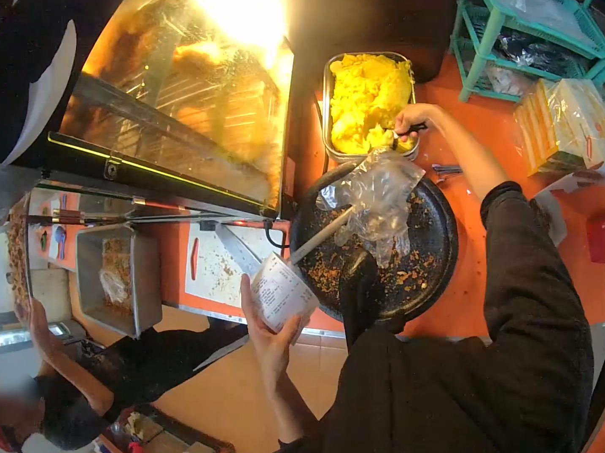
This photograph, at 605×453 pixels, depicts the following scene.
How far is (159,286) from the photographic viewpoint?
723 millimetres

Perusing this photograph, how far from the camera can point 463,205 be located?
50.0 centimetres

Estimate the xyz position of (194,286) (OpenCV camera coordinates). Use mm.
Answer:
(-314, 167, 691)

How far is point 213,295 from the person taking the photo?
666 mm

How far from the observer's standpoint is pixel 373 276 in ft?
1.697

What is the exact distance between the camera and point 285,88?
509mm

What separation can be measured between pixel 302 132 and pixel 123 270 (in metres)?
0.791

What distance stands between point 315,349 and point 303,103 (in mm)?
1269

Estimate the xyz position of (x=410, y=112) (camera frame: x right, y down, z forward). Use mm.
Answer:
(207, -228, 444)

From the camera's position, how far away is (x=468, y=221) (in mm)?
496

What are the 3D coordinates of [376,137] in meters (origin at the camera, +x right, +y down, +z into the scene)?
(0.154, -0.192, 0.511)

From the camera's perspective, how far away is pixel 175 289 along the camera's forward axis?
71.5cm

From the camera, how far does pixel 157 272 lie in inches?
28.71

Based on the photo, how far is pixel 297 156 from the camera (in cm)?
63.4
